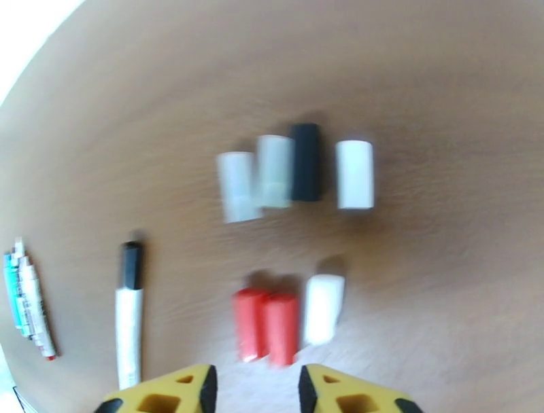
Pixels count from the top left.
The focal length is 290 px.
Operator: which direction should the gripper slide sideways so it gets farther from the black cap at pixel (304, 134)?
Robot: left
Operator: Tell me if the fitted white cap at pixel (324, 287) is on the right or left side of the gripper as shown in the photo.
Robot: right
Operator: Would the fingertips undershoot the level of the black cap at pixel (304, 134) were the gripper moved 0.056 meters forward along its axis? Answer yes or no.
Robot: yes
